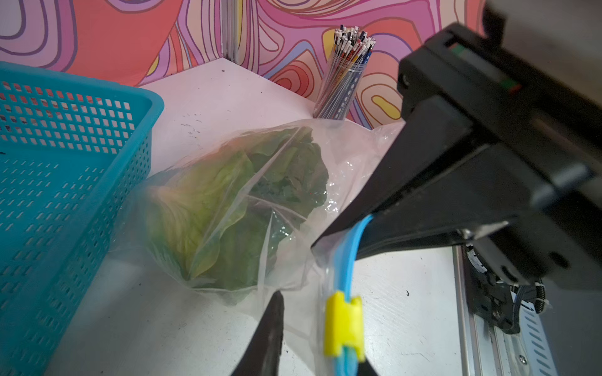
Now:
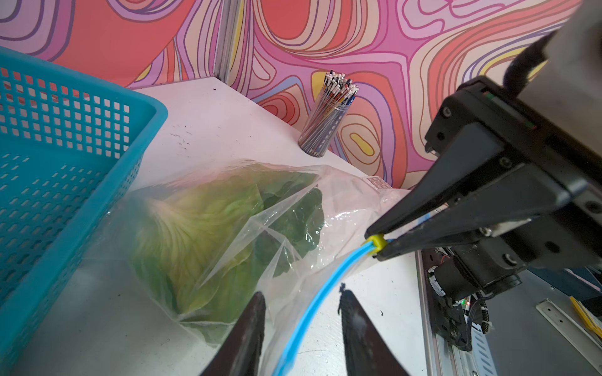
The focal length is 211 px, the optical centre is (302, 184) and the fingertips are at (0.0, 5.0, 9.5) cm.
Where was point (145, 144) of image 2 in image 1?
[142, 137]
